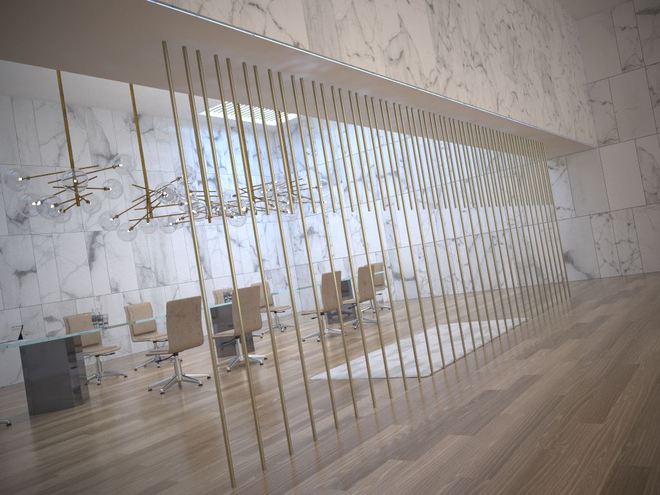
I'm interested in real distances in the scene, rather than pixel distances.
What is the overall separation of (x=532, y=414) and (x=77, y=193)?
5953mm

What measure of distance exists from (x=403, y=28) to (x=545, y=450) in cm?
361

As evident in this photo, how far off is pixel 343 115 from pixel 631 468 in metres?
3.07

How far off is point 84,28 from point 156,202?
9.72 metres

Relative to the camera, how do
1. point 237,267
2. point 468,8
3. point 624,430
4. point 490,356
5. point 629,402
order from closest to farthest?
1. point 624,430
2. point 629,402
3. point 490,356
4. point 468,8
5. point 237,267

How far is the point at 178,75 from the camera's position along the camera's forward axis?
12.5 ft

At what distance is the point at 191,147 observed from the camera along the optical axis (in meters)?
13.4

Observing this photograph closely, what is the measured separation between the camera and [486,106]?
6.33 m

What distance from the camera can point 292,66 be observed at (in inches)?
157

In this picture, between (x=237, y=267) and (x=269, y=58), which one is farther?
(x=237, y=267)

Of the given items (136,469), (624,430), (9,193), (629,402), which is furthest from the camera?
(9,193)

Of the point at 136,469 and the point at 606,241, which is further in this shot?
the point at 606,241

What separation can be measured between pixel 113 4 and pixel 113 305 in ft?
30.4

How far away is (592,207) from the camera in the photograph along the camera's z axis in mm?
11144

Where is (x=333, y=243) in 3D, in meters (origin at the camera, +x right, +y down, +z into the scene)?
(0.09, -0.09, 14.88)

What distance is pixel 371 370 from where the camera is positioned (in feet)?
18.2

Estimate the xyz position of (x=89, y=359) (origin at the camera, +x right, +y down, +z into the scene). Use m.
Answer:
(-4.46, 2.08, 10.63)

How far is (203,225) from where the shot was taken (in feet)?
43.6

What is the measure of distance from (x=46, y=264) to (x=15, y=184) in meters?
3.82

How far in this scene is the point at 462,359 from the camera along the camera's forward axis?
17.9 feet

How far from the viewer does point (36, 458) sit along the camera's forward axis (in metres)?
4.36

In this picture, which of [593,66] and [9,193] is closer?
[9,193]

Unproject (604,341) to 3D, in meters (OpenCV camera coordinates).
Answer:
(2.51, 0.86, 5.22)
